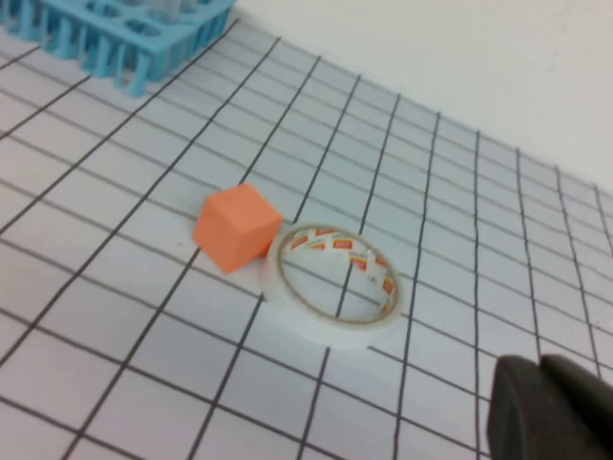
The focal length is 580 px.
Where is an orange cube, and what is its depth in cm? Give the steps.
Pixel: (237, 227)
Endpoints: (207, 255), (264, 198)
Apparent span = sqrt((264 - 207)**2 + (255 - 198)**2) = 81 px
Real span ~ 4.9 cm
Depth = focal length * real span / apparent span = 580 * 4.9 / 81 = 35.1 cm
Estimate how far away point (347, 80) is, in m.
0.612
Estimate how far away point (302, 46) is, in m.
0.619
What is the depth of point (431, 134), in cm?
59.3
